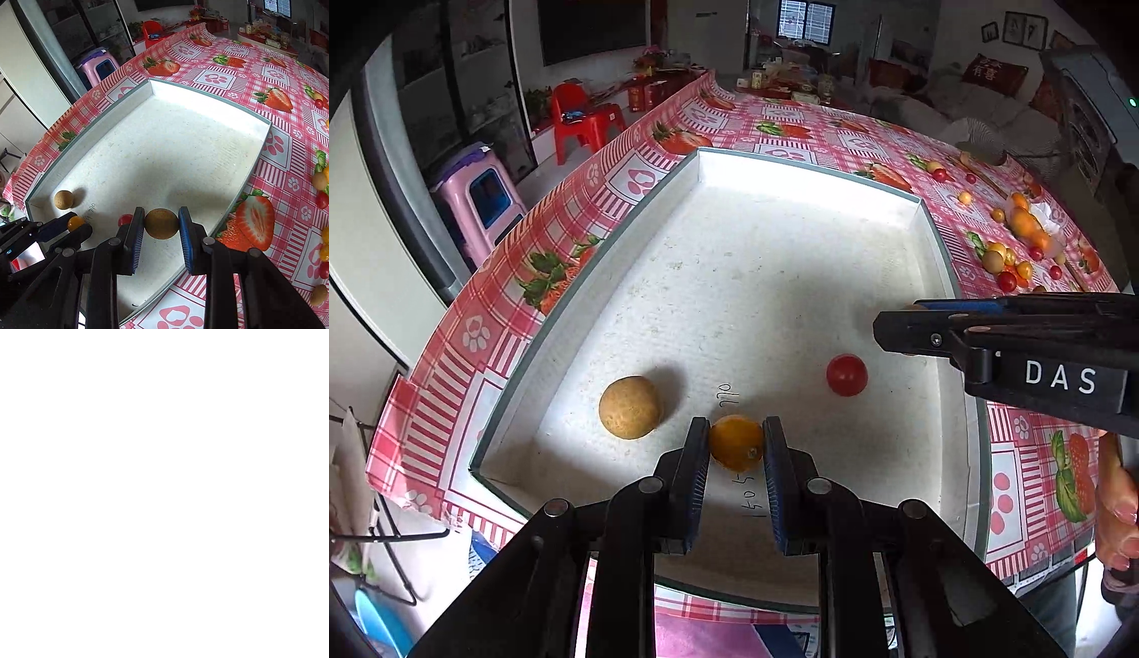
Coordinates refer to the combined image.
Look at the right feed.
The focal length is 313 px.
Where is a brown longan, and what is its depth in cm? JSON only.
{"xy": [630, 406], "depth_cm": 11.3}
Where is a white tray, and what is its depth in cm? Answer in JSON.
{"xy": [809, 172], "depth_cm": 23.3}
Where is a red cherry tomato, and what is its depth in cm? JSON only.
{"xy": [845, 375], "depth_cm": 14.0}
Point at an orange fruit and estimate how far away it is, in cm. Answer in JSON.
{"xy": [737, 442], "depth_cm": 11.0}
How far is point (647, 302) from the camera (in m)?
0.173
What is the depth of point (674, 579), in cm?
7.7
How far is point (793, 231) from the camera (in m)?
0.221
